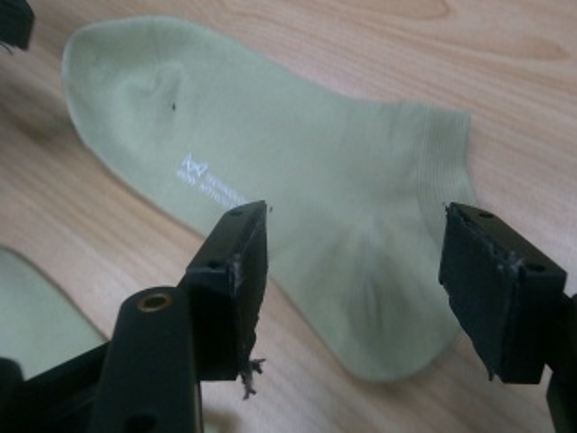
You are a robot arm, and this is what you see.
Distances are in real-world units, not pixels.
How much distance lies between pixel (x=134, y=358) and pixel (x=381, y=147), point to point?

12.1 centimetres

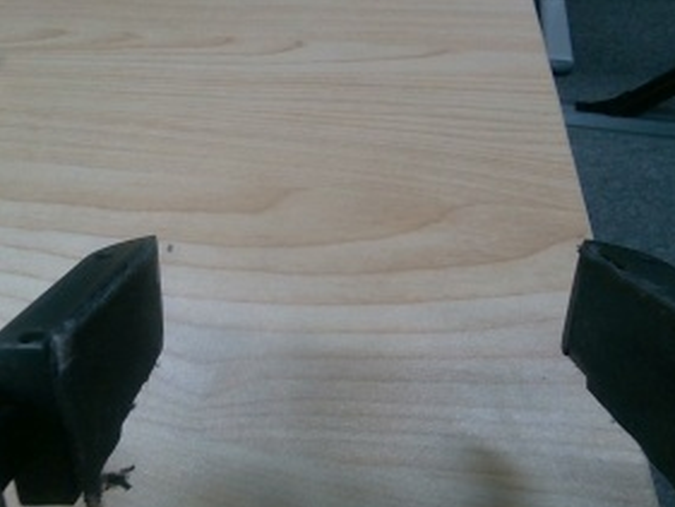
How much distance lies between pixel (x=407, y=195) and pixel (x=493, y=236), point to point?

3.1 centimetres

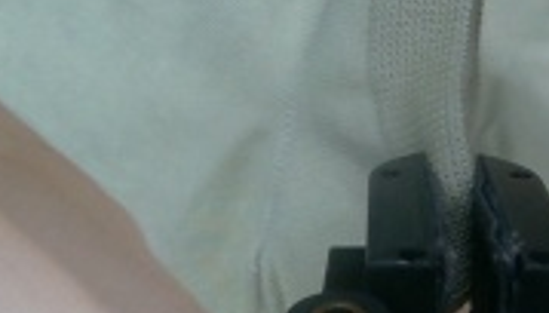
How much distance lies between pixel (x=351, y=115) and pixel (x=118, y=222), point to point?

10.9 centimetres

